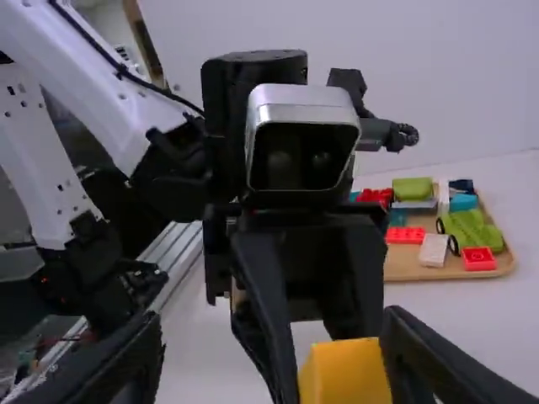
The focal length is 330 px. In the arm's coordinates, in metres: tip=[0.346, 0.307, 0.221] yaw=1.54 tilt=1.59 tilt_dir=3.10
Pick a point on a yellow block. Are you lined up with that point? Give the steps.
Yellow block: pixel (343, 372)
Where the gripper would land if lowered vertically: (293, 386)
Error right in the picture ≈ 0.017 m
Error up in the picture ≈ -0.007 m (measured parallel to the ground, though from here the point appears above the landing spot)
Picture right, in the arm's axes = (cos(yaw), sin(yaw)) = (cos(1.54), sin(1.54)) = (0.031, 1.000)
Picture up, in the arm's axes = (-sin(yaw), cos(yaw)) = (-1.000, 0.031)
Move = error right * picture right + error up * picture up = 0.017 * (0.031, 1.000) + (-0.007) * (-1.000, 0.031) = (0.008, 0.017) m
New position = tip + move = (0.346, 0.307) + (0.008, 0.017) = (0.354, 0.324) m
Distance to move = sqrt(0.008^2 + 0.017^2) = 0.019 m
Lined up (within 0.02 m)? 0.019 < 0.02, so yes
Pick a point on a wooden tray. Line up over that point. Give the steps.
Wooden tray: pixel (401, 268)
Where the gripper would land if lowered vertically: (293, 386)
Error right in the picture ≈ 0.126 m
Error up in the picture ≈ 0.317 m
Picture right, in the arm's axes = (cos(yaw), sin(yaw)) = (cos(1.54), sin(1.54)) = (0.031, 1.000)
Picture up, in the arm's axes = (-sin(yaw), cos(yaw)) = (-1.000, 0.031)
Move = error right * picture right + error up * picture up = 0.126 * (0.031, 1.000) + 0.317 * (-1.000, 0.031) = (-0.313, 0.136) m
New position = tip + move = (0.346, 0.307) + (-0.313, 0.136) = (0.033, 0.443) m
Distance to move = sqrt((-0.313)^2 + 0.136^2) = 0.341 m
Already lined up (within 0.02 m)? 0.341 >= 0.02, so no
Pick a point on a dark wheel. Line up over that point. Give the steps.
Dark wheel: pixel (453, 244)
Where the gripper would land if lowered vertically: (293, 386)
Error right in the picture ≈ 0.204 m
Error up in the picture ≈ 0.325 m
Picture right, in the arm's axes = (cos(yaw), sin(yaw)) = (cos(1.54), sin(1.54)) = (0.031, 1.000)
Picture up, in the arm's axes = (-sin(yaw), cos(yaw)) = (-1.000, 0.031)
Move = error right * picture right + error up * picture up = 0.204 * (0.031, 1.000) + 0.325 * (-1.000, 0.031) = (-0.319, 0.214) m
New position = tip + move = (0.346, 0.307) + (-0.319, 0.214) = (0.027, 0.521) m
Distance to move = sqrt((-0.319)^2 + 0.214^2) = 0.384 m
Already lined up (within 0.02 m)? 0.384 >= 0.02, so no
